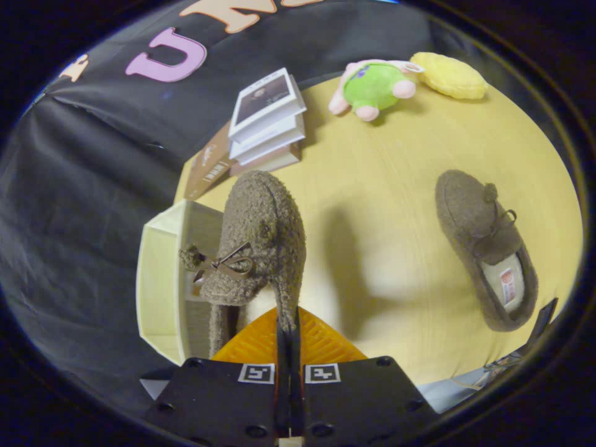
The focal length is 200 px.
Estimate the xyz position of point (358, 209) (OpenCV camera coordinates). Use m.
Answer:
(0.094, -0.025, 0.306)

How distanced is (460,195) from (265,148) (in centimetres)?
36.0

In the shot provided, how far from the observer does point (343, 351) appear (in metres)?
0.081

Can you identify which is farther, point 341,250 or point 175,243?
point 175,243

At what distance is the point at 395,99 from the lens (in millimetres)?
272

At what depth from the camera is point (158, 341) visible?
25.1 centimetres

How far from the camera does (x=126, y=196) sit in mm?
661

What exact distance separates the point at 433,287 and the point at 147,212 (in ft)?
3.370

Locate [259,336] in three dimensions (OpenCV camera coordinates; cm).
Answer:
(-2.1, 7.2, 9.7)

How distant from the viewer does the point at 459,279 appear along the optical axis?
0.625 ft

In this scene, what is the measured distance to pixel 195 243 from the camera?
0.249 metres

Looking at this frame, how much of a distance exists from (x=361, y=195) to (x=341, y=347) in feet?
0.882

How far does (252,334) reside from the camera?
9.9 cm

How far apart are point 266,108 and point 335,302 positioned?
42.6 centimetres

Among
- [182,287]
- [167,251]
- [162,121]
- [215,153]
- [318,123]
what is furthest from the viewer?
[162,121]

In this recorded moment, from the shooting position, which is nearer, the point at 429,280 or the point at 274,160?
the point at 429,280

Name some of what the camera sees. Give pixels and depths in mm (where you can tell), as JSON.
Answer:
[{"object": "table", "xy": [386, 186], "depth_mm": 293}, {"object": "held shoe", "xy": [256, 239]}, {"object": "pale storage box", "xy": [162, 279], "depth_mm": 346}]

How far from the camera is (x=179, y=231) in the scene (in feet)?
0.771
